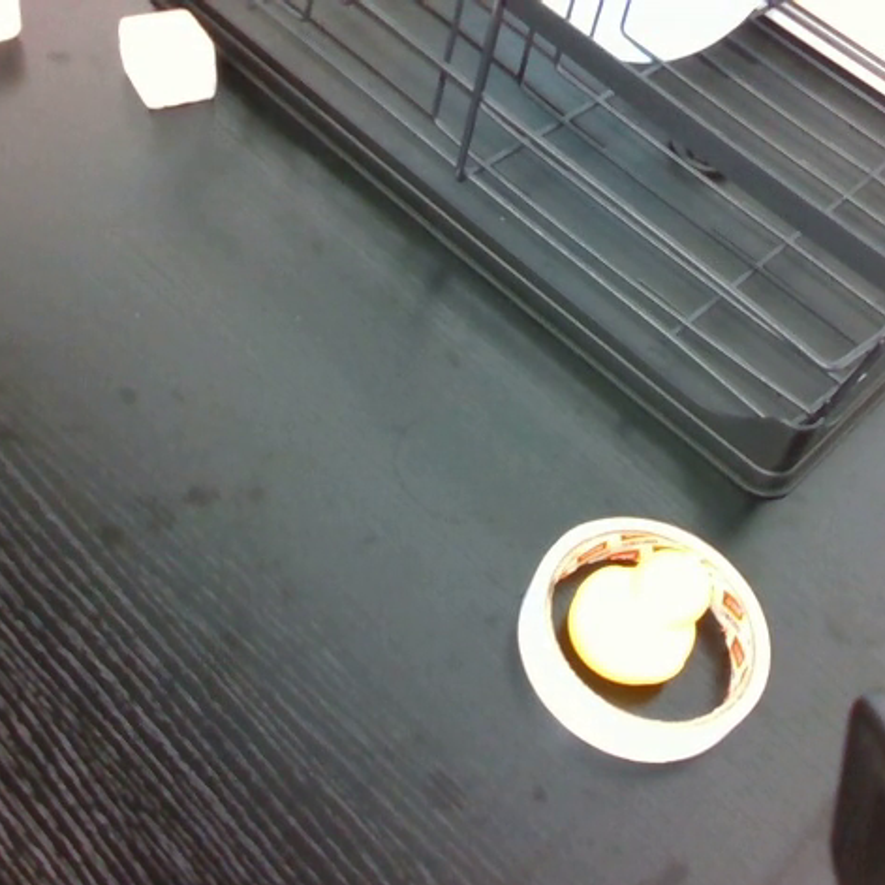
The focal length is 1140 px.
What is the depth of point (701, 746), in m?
0.40
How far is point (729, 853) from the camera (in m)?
0.39
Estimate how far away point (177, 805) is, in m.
0.36
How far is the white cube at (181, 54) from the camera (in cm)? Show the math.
Actual size ≈ 4.4 cm
Edge pixels: (123, 66), (216, 48)
Size in pixels = √((216 − 123)² + (66 − 48)²) = 95 px
Depth = focal length × actual size ÷ size in pixels = 1140 × 4.4 ÷ 95 = 52.8 cm
